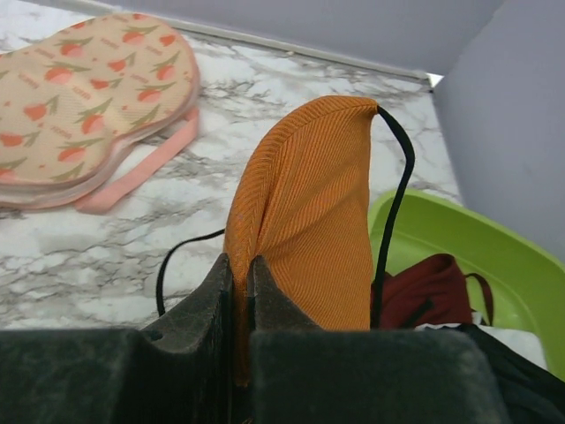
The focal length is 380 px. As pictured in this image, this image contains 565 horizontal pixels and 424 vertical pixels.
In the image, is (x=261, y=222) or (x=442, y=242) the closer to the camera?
(x=261, y=222)

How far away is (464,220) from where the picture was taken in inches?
17.76

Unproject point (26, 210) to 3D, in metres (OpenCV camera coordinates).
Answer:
(-0.262, -0.001, 0.375)

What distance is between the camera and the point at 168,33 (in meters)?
0.503

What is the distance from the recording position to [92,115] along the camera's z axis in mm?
424

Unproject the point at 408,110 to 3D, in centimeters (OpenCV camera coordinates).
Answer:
(20.3, -16.4, 63.2)

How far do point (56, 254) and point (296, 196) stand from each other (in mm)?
316

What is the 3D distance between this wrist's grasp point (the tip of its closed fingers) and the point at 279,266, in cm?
1.5

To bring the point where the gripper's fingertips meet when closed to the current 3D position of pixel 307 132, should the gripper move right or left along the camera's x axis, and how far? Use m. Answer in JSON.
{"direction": "right", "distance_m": 0.026}

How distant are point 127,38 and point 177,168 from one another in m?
0.192

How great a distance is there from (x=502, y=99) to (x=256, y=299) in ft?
2.029

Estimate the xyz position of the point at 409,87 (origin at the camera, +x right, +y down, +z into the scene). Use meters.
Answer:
(0.215, -0.213, 0.665)

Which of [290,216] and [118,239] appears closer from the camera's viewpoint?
[290,216]

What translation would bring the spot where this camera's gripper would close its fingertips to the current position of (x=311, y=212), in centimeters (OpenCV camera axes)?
(2.7, -1.9, 1.1)

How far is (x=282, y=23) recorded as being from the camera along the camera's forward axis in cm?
60.3

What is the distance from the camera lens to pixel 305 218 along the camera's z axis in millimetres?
157

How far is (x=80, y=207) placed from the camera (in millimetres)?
389

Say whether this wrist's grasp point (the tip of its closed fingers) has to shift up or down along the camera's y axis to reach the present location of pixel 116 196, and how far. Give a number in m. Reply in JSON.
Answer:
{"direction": "up", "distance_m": 0.036}

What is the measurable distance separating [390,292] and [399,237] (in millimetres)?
107

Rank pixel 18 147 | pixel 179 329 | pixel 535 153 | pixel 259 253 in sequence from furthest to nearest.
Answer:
pixel 535 153, pixel 18 147, pixel 259 253, pixel 179 329

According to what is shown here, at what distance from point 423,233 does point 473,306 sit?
11.0 cm

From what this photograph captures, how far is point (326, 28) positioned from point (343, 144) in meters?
0.522

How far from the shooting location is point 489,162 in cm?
59.3

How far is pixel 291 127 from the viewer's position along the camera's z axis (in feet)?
0.508

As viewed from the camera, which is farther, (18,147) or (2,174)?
(18,147)

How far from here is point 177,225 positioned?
418 mm

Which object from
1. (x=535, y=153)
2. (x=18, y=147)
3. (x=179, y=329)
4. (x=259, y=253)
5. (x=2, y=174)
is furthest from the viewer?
(x=535, y=153)
